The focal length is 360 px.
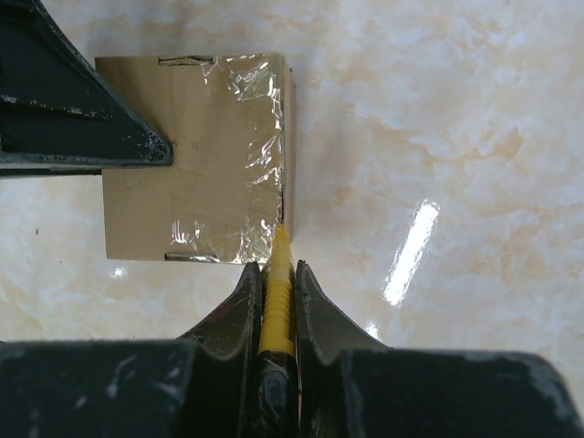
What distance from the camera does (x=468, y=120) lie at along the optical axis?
233 mm

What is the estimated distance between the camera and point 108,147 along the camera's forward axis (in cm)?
16.7

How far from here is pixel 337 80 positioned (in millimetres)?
236

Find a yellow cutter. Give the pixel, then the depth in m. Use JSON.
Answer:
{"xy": [276, 292], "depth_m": 0.118}

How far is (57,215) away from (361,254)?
0.749 feet

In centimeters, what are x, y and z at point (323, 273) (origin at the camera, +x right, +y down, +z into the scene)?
(2.3, 3.7, 25.7)

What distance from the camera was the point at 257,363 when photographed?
0.088 metres

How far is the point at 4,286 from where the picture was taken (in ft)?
0.921

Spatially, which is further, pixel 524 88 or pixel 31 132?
pixel 524 88

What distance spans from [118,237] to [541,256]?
27.2 cm

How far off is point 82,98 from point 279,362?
5.79 inches

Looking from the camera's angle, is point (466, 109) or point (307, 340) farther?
point (466, 109)

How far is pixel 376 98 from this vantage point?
9.29 inches

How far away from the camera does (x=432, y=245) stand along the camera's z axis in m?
0.248

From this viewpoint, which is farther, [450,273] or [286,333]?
[450,273]

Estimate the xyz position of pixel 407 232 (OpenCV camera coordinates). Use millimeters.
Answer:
(80, 7, 248)

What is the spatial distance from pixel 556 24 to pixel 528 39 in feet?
0.057

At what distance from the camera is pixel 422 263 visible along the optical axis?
250 mm
